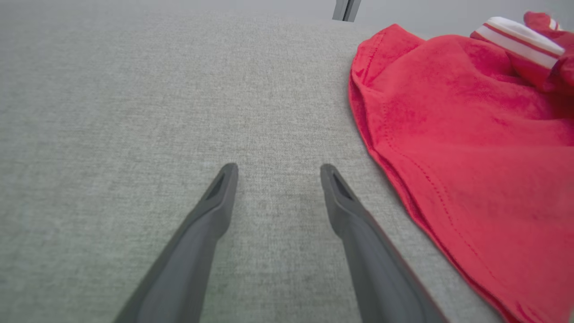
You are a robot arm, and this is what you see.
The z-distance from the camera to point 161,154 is 11.8 centimetres.
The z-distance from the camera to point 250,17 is 25.7 centimetres.
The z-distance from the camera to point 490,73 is 20.4 centimetres.
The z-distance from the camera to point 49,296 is 7.7 centimetres.
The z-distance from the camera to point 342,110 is 15.7 centimetres.
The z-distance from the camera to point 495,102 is 17.5 centimetres.
